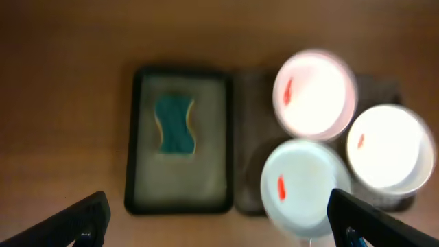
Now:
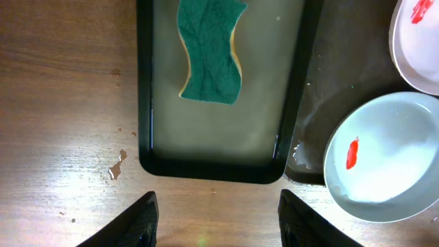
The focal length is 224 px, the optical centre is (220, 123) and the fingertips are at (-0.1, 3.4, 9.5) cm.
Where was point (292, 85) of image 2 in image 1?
[228, 145]
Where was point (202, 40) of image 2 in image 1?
[169, 119]
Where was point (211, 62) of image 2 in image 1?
[175, 131]
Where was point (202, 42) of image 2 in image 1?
[169, 121]
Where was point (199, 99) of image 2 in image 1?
[168, 153]
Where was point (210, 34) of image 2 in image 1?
[173, 116]
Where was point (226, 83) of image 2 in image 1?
[185, 143]
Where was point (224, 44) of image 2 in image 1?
[182, 121]
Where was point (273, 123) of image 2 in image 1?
[221, 172]
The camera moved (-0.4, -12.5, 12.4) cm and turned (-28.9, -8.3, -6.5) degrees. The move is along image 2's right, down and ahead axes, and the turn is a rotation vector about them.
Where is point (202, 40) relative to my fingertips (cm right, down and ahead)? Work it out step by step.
Match in image 1: (169, 119)
Lens distortion: small
With the camera's turn undone = (169, 119) rotated by (28.9, 8.3, 6.5) degrees = (206, -9)
Disparity in y = -9 − 40 = -49 px
Pixels from centre = -9 − 123 = -132 px
Depth = (focal length × move down − pixels from centre × move ahead) ÷ disparity = (224 × (-12.5) − (-132) × 12.4) ÷ (-49) = (-2800 − (-1636.8)) ÷ (-49) = -1163.2 ÷ (-49) = 23.7 cm
Right of the camera ≈ -2.0 cm
Down from the camera ≈ -8.9 cm
Offset = (right, down, depth) − fingertips = (-2.0, -8.9, 23.7) − (-0.1, 3.4, 9.5) = (-1.9, -12.3, 14.2) cm
Would the fingertips close on that exact spot? no
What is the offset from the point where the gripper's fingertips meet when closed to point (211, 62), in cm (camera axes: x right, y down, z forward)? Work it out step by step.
Match in image 1: (175, 131)
Lens distortion: small
With the camera's turn undone = (175, 131) rotated by (28.9, 8.3, 6.5) degrees = (212, 7)
Disparity in y = 7 − 62 = -55 px
Pixels from centre = 7 − 123 = -116 px
Depth = (focal length × move down − pixels from centre × move ahead) ÷ disparity = (224 × (-12.5) − (-116) × 12.4) ÷ (-55) = (-2800 − (-1438.4)) ÷ (-55) = -1361.6 ÷ (-55) = 24.8 cm
Right of the camera ≈ -1.0 cm
Down from the camera ≈ -6.9 cm
Offset = (right, down, depth) − fingertips = (-1.0, -6.9, 24.8) − (-0.1, 3.4, 9.5) = (-0.9, -10.3, 15.3) cm
Would the fingertips close on that exact spot? no
